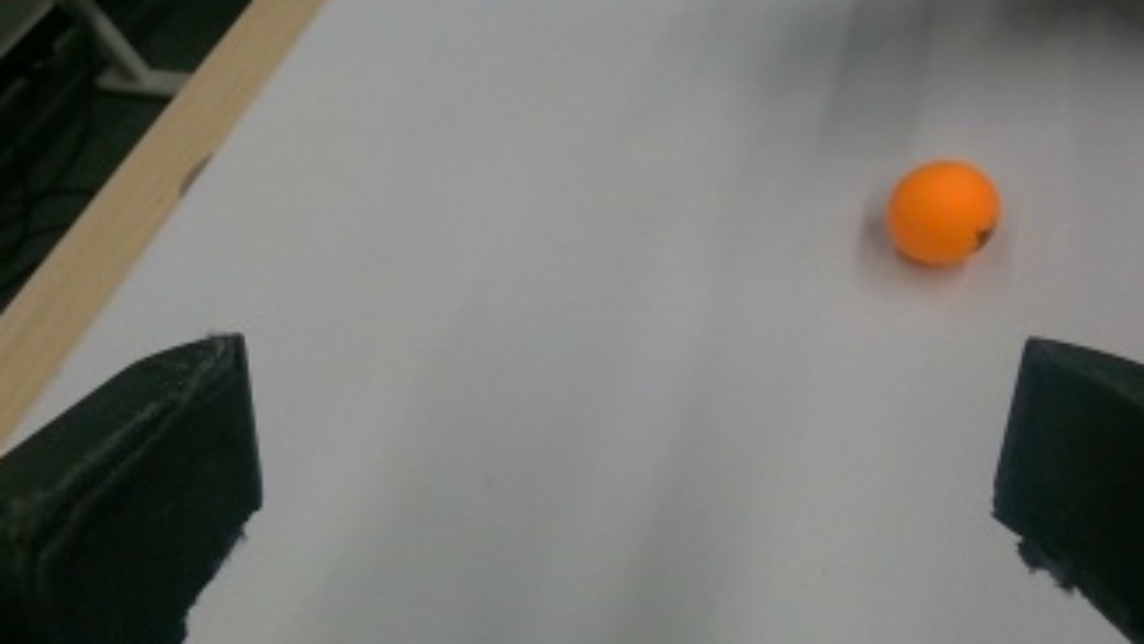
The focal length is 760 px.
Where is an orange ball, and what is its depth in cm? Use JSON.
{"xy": [942, 211], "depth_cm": 28.2}
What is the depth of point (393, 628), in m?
0.271
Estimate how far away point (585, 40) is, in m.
0.429
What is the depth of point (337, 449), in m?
0.317
